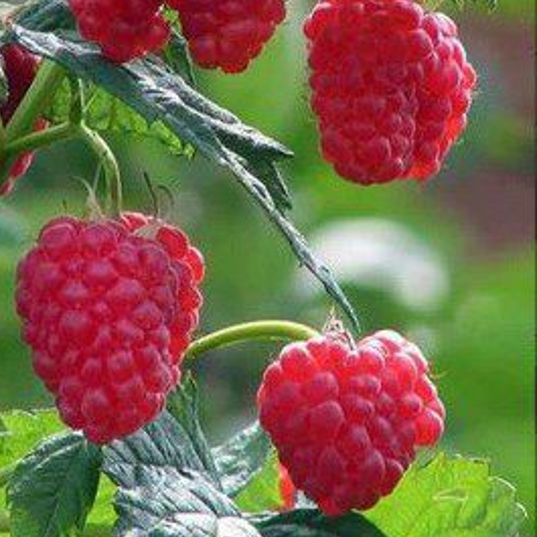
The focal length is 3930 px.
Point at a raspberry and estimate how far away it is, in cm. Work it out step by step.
Pixel: (106, 319)
Edge pixels: (102, 219), (112, 438)
Span in pixels = sqrt((112 - 102)^2 + (438 - 219)^2) = 219 px
Real span: about 2.5 cm
Depth = focal length * real span / span in pixels = 3930 * 2.5 / 219 = 44.9 cm
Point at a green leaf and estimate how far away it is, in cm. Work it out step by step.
Pixel: (179, 118)
Edge pixels: (37, 5), (353, 313)
Span in pixels = sqrt((353 - 37)^2 + (313 - 5)^2) = 441 px
Real span: about 5.0 cm
Depth = focal length * real span / span in pixels = 3930 * 5.0 / 441 = 44.6 cm
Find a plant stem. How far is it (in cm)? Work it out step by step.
Pixel: (250, 335)
Edge pixels: (189, 347), (315, 329)
Span in pixels = sqrt((315 - 189)^2 + (347 - 329)^2) = 127 px
Real span: about 1.6 cm
Depth = focal length * real span / span in pixels = 3930 * 1.6 / 127 = 49.5 cm
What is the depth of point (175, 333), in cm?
46.3
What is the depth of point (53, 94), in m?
0.47
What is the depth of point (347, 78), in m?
0.46
